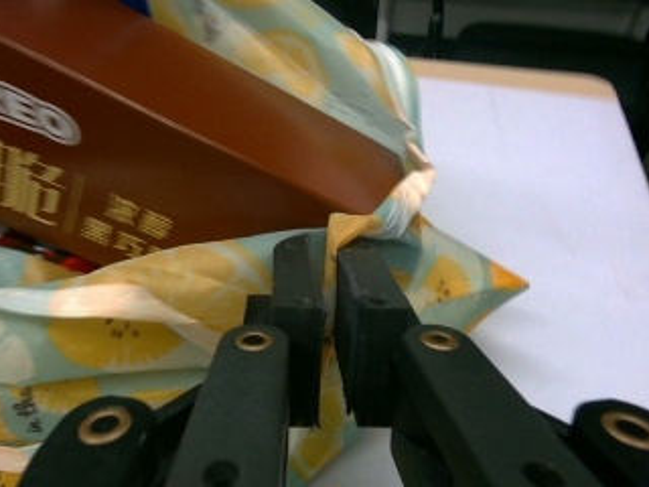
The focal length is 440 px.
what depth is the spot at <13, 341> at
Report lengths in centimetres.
About 11.7 cm.
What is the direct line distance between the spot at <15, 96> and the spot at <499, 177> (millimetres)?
Around 267 mm, point to point.
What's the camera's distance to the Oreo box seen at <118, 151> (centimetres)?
Roughly 10.2 cm from the viewpoint.
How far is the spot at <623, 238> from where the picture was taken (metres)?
That's 0.253 m.
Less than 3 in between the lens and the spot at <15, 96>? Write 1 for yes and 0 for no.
0
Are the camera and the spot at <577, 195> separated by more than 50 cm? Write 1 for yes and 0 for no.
0
